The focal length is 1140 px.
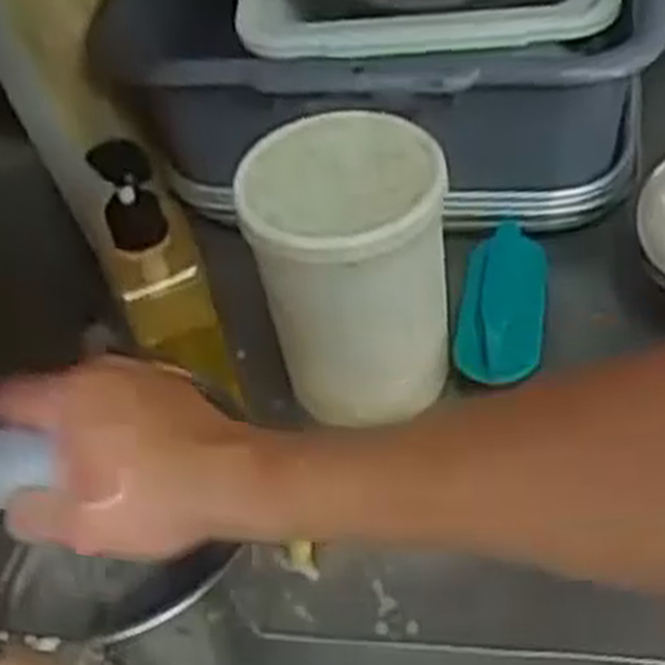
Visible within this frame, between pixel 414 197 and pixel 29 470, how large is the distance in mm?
247

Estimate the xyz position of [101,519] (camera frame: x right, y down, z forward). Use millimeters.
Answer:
(-99, 80, 490)

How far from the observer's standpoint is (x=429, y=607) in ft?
2.14

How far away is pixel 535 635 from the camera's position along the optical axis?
631mm

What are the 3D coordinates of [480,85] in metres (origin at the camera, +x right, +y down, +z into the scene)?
(0.093, -0.155, 0.727)

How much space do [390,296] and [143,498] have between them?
22.1cm

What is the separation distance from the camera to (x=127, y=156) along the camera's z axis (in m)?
0.63

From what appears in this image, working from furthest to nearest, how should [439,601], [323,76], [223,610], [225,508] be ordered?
[323,76]
[439,601]
[223,610]
[225,508]

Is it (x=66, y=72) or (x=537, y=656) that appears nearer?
(x=537, y=656)

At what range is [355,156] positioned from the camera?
0.67m

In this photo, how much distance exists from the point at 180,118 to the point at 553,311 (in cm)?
29.2

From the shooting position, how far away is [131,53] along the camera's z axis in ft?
2.62

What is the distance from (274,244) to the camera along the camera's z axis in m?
0.63

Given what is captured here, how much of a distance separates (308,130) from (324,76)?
0.302 ft

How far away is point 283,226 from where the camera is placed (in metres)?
0.62

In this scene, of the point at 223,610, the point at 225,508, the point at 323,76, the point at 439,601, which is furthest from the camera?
the point at 323,76

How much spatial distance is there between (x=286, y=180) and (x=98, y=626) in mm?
281

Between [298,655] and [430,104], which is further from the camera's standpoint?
[430,104]

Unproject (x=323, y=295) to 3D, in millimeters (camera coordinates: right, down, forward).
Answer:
(-5, -21, 650)

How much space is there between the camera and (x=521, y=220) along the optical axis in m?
0.80

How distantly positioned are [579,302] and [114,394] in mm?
404

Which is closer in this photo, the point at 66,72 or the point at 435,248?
the point at 435,248

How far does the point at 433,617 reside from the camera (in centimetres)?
65.0
